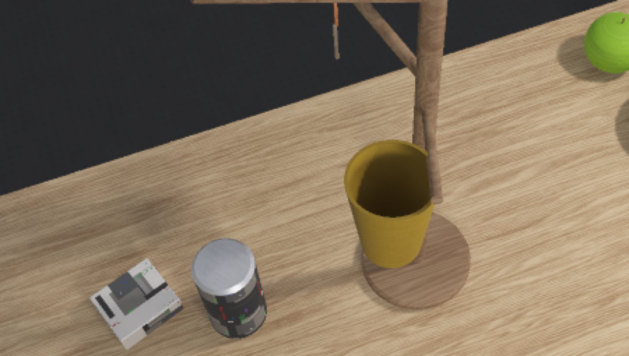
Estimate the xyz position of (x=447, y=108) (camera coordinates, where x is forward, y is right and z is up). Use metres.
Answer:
(1.143, 0.175, 0.092)

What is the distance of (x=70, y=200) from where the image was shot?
1.103 meters

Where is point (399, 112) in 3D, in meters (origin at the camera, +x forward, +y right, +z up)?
(1.145, 0.111, 0.086)

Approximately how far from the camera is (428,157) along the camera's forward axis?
717 mm

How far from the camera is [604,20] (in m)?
1.118

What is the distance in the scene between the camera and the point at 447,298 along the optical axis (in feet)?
3.232

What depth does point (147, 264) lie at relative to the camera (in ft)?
3.333

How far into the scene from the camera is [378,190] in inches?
30.53

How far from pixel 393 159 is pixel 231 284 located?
24.2cm

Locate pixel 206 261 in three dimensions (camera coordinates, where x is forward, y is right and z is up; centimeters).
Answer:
(90.5, -11.1, -8.6)

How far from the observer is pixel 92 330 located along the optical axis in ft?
3.297

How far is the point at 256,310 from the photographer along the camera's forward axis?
95.2 centimetres

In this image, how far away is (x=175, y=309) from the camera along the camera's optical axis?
999 mm
